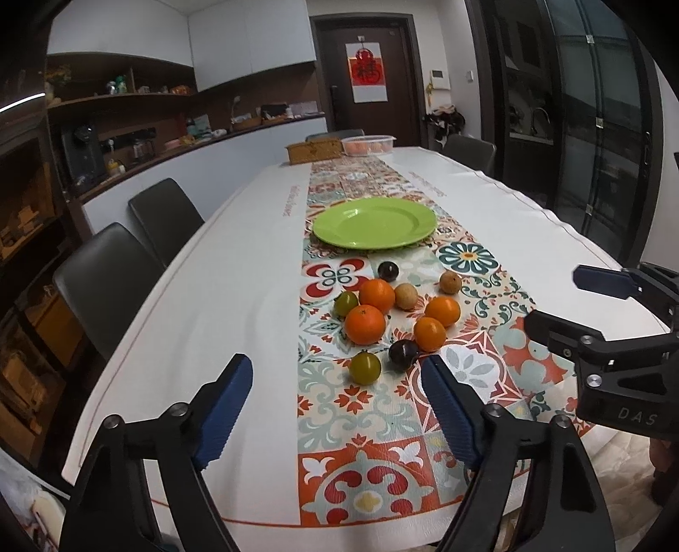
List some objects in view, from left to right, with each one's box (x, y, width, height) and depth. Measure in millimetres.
- dark gray chair: [129, 178, 75, 90]; 978 mm
- brown woven basket: [233, 116, 29, 16]; 1836 mm
- brown woven basket: [286, 138, 56, 27]; 1099 mm
- dark gray chair: [305, 129, 60, 13]; 1336 mm
- green plate: [313, 197, 124, 53]; 462 mm
- green tomato: [334, 291, 25, 27]; 278 mm
- clear plastic container: [342, 135, 54, 21]; 1078 mm
- orange tomato: [344, 305, 42, 40]; 240 mm
- green tomato: [349, 352, 33, 34]; 211 mm
- orange tomato: [359, 279, 37, 35]; 267 mm
- orange tomato: [413, 316, 33, 36]; 225 mm
- orange tomato: [425, 296, 36, 32]; 245 mm
- dark gray chair: [442, 135, 55, 41]; 773 mm

